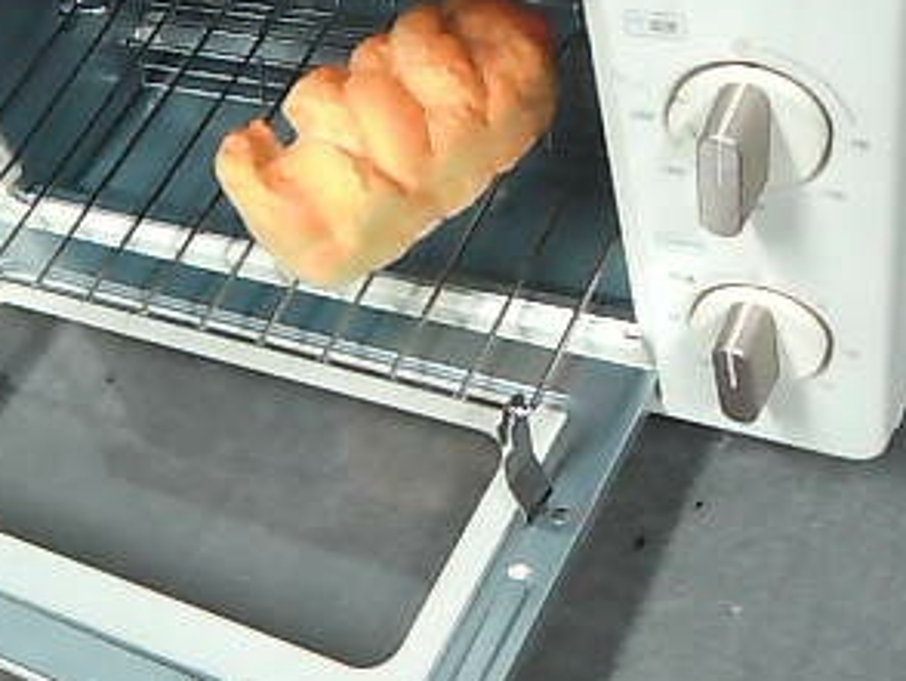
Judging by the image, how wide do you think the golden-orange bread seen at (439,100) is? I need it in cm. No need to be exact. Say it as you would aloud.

five centimetres

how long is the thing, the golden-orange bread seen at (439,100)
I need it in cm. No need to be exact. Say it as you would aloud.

ten centimetres

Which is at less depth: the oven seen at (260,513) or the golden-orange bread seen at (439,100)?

the golden-orange bread

